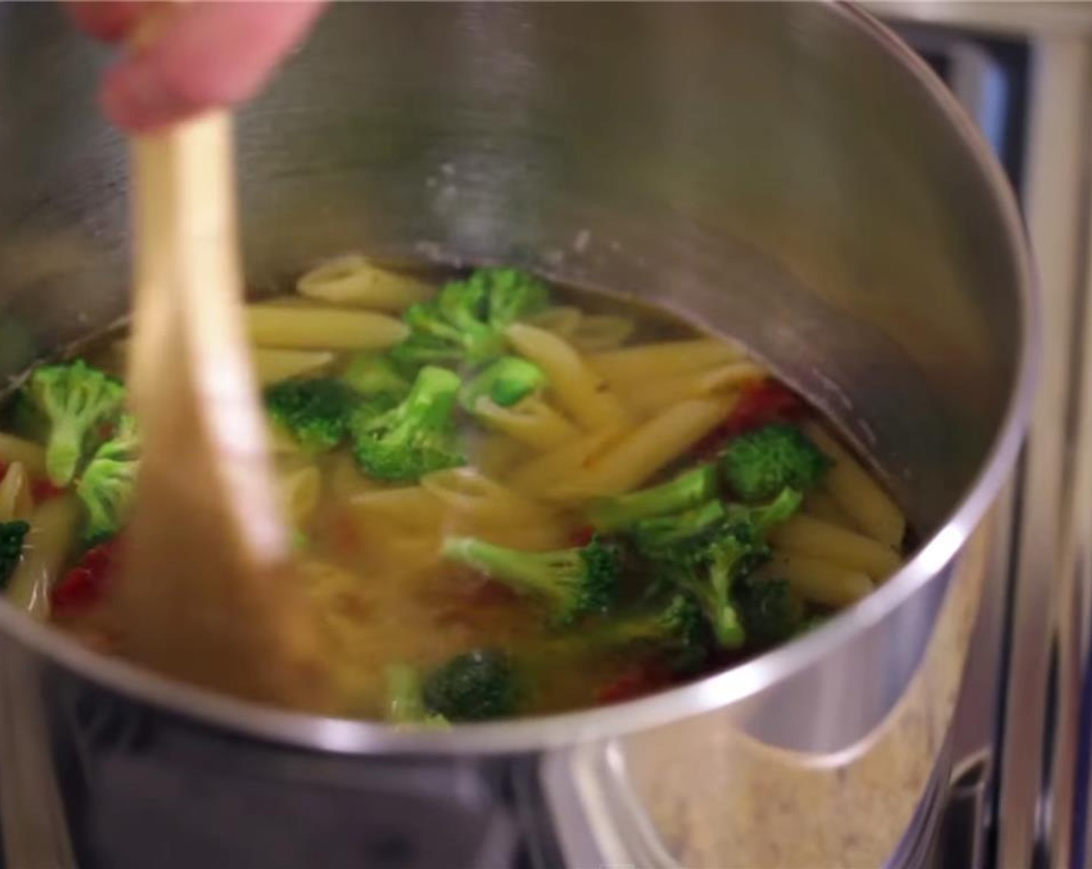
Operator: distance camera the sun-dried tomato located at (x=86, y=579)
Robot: 0.649 metres.
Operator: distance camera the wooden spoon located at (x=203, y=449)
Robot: 0.540 metres.
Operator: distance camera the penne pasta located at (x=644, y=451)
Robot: 0.678 metres.
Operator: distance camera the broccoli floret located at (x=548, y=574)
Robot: 0.646 metres.
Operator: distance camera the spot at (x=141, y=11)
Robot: 0.503 metres.
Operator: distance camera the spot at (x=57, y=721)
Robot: 0.491 metres.
